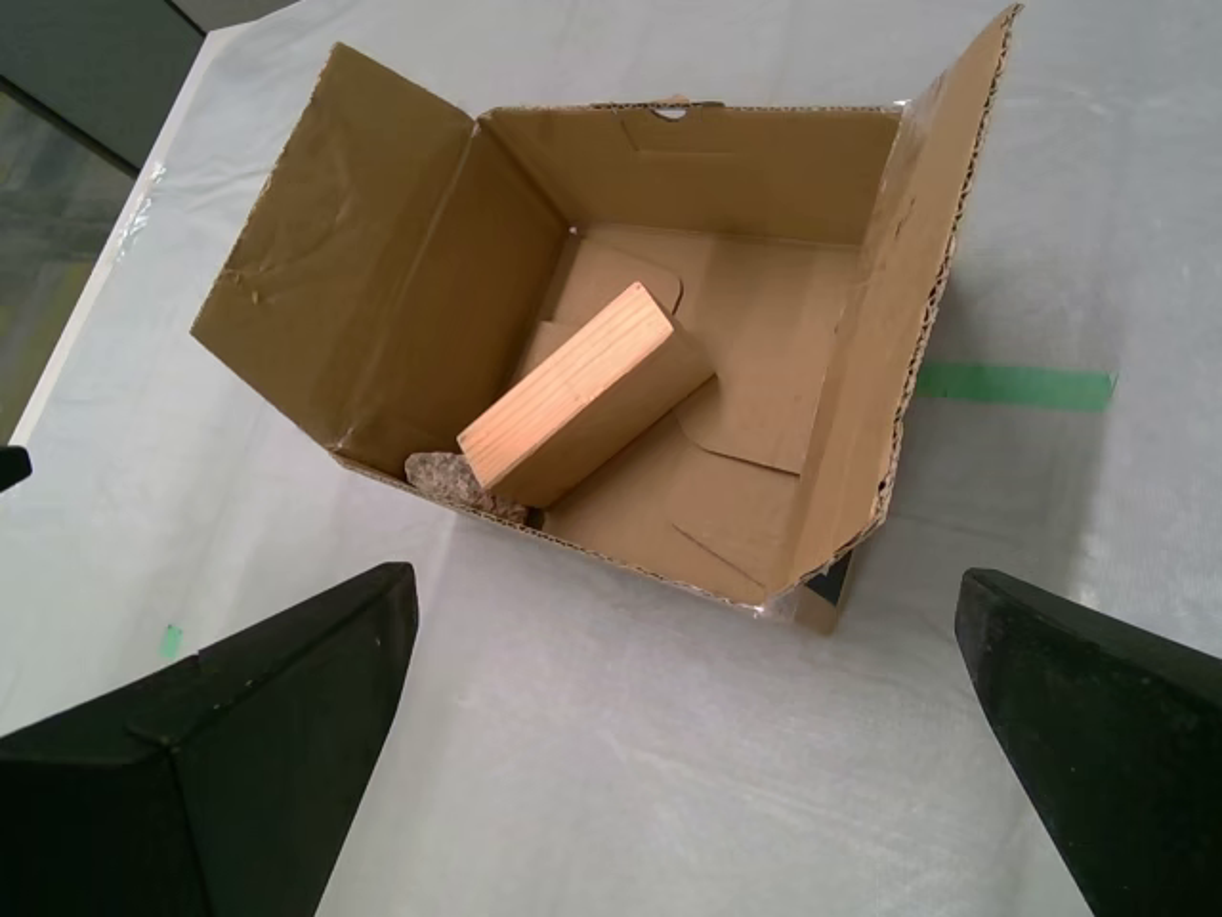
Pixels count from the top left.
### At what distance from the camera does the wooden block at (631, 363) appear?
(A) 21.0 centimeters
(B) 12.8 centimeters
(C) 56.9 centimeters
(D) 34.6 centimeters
D

